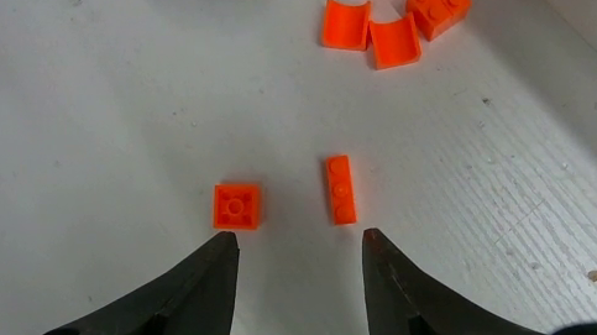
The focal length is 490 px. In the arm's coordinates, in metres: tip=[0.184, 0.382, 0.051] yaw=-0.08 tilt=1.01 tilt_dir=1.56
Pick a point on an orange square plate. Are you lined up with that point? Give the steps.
Orange square plate: at (237, 207)
Where the gripper would land if lowered straight down: (310, 240)
Offset right in the picture ≈ -0.026 m
Offset up in the picture ≈ 0.013 m
Picture right, in the arm's axes = (cos(yaw), sin(yaw)) = (cos(-0.08), sin(-0.08)) = (0.997, -0.080)
Picture up, in the arm's axes = (-sin(yaw), cos(yaw)) = (0.080, 0.997)
Move = offset right * picture right + offset up * picture up = -0.026 * (0.997, -0.080) + 0.013 * (0.080, 0.997) = (-0.025, 0.015) m
Target = tip + move = (0.184, 0.382) + (-0.025, 0.015) = (0.159, 0.397) m
Length of the move = sqrt((-0.025)^2 + 0.015^2) = 0.029 m
Lined up (within 0.02 m)? 0.029 >= 0.02, so no
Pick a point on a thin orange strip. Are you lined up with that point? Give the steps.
Thin orange strip: at (341, 187)
Where the gripper would land if lowered straight down: (310, 240)
Offset right in the picture ≈ 0.013 m
Offset up in the picture ≈ 0.018 m
Picture right, in the arm's axes = (cos(yaw), sin(yaw)) = (cos(-0.08), sin(-0.08)) = (0.997, -0.080)
Picture up, in the arm's axes = (-sin(yaw), cos(yaw)) = (0.080, 0.997)
Move = offset right * picture right + offset up * picture up = 0.013 * (0.997, -0.080) + 0.018 * (0.080, 0.997) = (0.014, 0.017) m
Target = tip + move = (0.184, 0.382) + (0.014, 0.017) = (0.198, 0.399) m
Length of the move = sqrt(0.014^2 + 0.017^2) = 0.022 m
Lined up (within 0.02 m)? 0.022 >= 0.02, so no
